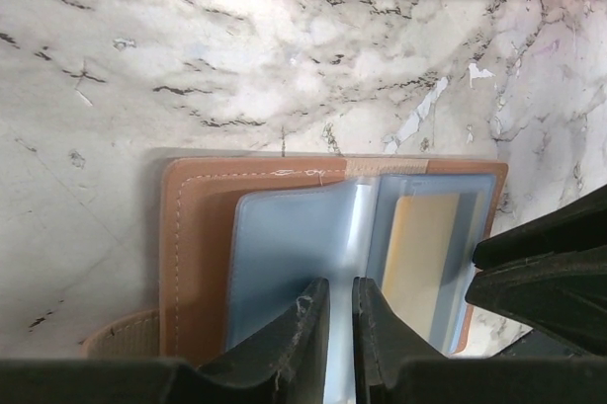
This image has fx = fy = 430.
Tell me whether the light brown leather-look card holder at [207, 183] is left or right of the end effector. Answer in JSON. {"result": "left"}
